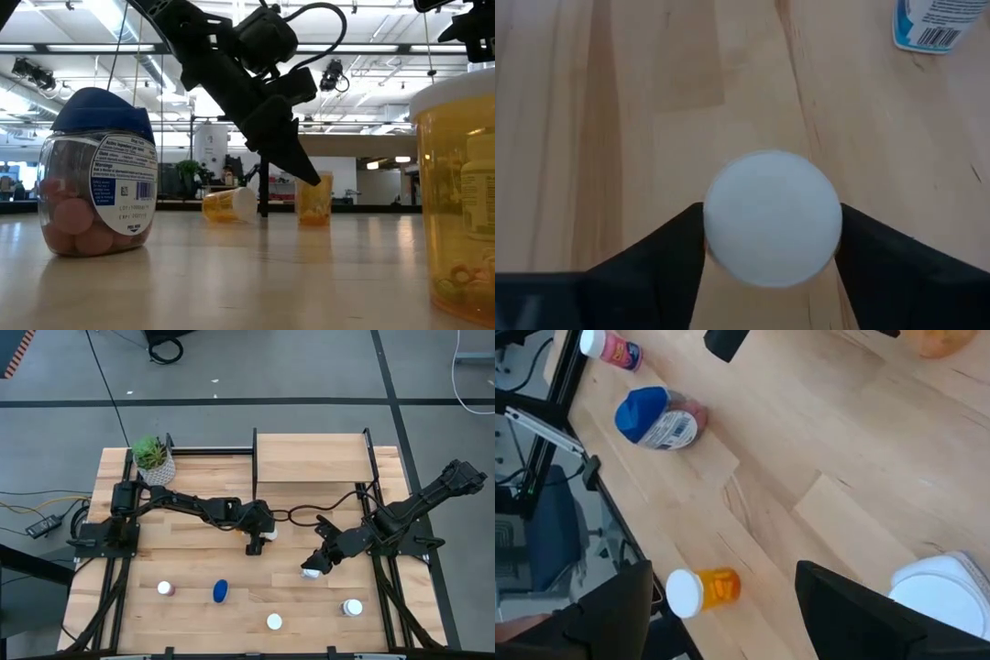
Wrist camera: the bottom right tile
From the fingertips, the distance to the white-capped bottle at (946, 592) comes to 5.0 inches.
